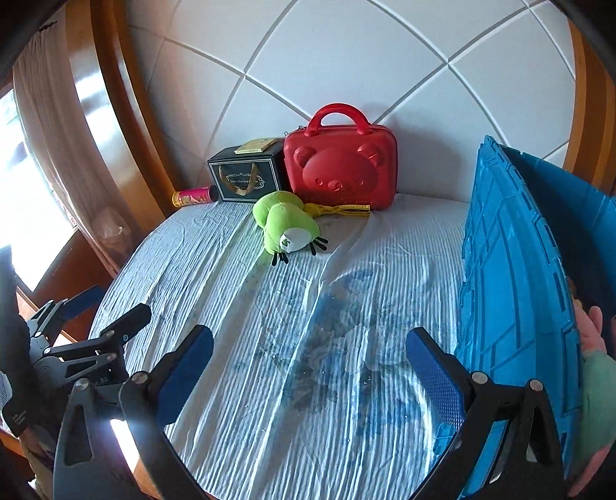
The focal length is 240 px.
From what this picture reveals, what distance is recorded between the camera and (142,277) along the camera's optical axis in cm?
64.2

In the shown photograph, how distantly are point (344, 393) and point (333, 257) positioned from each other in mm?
309

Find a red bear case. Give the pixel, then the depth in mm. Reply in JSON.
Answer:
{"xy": [341, 173], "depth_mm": 561}

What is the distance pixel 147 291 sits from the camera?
23.33 inches

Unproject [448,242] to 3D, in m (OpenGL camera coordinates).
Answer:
(0.365, 0.047, -0.536)

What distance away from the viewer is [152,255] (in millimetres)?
710

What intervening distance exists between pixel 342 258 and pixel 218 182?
1.785ft

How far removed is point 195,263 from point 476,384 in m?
0.69

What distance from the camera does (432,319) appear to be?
16.16 inches

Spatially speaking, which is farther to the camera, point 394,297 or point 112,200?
point 112,200

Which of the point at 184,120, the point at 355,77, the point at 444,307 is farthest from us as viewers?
the point at 184,120

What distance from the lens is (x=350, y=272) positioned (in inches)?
20.59

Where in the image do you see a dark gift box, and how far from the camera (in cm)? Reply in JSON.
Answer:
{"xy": [246, 179], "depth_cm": 72.5}

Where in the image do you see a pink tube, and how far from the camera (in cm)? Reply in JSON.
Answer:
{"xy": [195, 196], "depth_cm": 84.1}

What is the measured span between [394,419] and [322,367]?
0.522 feet

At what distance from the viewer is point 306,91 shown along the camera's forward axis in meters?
0.57

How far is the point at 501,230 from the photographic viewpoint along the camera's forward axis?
20.3cm

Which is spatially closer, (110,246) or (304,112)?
(304,112)

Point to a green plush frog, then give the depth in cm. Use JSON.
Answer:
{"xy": [287, 229], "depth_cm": 52.9}

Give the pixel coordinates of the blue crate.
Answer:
(512, 292)

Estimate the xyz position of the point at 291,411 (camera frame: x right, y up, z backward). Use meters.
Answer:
(-0.026, -0.256, -0.342)

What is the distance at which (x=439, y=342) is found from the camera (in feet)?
1.23
